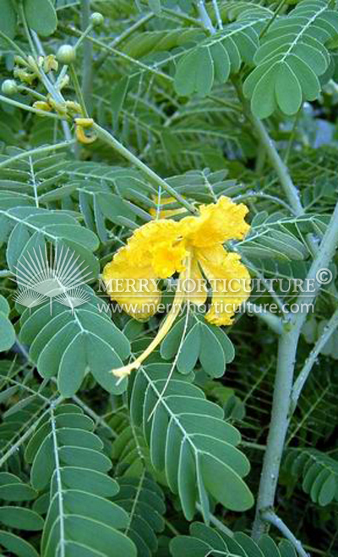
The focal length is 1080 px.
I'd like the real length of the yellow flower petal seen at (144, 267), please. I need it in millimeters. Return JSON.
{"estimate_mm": 33}
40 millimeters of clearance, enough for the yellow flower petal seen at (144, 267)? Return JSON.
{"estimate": true}
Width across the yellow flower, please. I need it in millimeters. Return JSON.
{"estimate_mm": 50}
